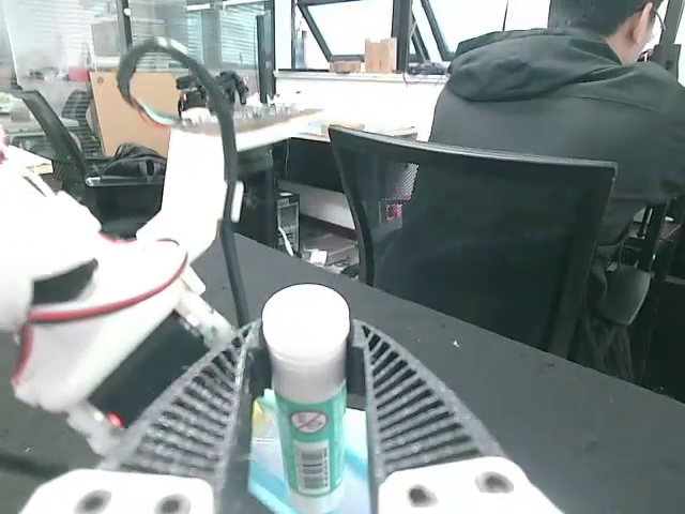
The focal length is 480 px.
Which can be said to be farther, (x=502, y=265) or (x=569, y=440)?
(x=502, y=265)

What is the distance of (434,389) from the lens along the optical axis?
10.0 cm

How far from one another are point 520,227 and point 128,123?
195.3cm

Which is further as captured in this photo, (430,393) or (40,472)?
(40,472)

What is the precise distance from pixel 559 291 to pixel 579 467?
1.364 ft

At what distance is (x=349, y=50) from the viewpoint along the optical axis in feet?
7.912

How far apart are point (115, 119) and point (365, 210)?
67.26 inches

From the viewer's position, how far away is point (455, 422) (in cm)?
9.1

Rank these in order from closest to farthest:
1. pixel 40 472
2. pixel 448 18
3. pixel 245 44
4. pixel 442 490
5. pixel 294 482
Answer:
1. pixel 442 490
2. pixel 294 482
3. pixel 40 472
4. pixel 448 18
5. pixel 245 44

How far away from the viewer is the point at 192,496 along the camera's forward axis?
7.1 centimetres

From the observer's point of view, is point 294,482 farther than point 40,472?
No

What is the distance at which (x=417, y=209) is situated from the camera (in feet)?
2.545

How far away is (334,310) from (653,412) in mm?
373

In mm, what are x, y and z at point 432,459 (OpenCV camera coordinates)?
(14, 36, 85)

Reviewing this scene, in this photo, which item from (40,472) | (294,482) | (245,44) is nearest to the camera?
(294,482)

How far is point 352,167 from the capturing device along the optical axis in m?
0.830

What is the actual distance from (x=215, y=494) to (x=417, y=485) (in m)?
0.032

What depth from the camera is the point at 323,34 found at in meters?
2.447

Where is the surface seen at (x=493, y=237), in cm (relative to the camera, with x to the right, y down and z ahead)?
(21.2, -3.0, 72.1)

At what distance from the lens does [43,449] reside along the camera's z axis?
33.2 cm

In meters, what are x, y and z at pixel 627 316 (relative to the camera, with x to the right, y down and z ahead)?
(0.479, 0.103, 0.842)

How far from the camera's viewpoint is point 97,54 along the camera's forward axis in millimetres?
2880

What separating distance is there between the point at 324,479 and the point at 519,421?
25.9 centimetres
